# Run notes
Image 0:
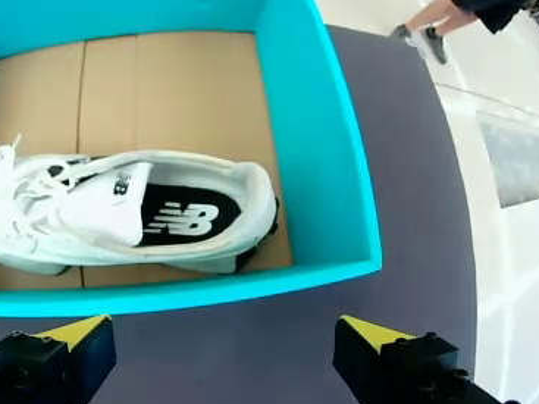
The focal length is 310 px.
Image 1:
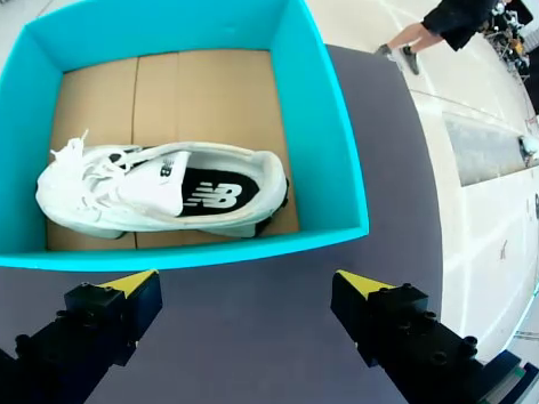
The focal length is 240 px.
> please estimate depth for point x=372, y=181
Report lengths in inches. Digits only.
14.2
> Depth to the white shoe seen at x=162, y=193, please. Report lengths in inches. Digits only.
7.0
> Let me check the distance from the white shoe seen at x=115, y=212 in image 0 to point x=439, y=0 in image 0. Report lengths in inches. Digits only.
75.4
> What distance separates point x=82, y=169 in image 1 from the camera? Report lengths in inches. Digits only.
7.0
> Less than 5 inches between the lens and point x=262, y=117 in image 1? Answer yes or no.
no
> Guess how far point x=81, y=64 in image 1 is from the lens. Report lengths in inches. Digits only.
9.6
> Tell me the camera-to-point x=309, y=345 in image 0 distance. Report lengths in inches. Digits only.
11.9
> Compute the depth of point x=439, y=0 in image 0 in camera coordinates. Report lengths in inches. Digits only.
50.2
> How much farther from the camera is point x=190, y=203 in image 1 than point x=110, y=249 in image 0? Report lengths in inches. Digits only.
2.7
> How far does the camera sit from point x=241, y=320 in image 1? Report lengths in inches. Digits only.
11.2
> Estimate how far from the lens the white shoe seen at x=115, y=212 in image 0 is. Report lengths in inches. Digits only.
6.8
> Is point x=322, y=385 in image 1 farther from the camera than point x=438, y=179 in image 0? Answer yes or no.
no
